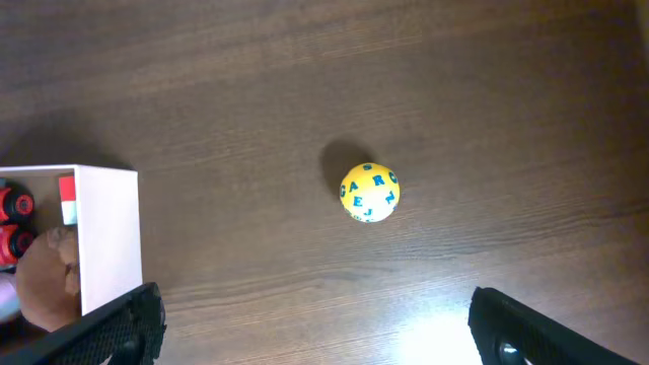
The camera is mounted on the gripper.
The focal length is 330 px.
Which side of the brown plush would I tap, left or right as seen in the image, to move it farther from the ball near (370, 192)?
Right

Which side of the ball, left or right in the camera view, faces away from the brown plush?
Right

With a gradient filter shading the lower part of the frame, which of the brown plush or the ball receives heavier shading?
The brown plush

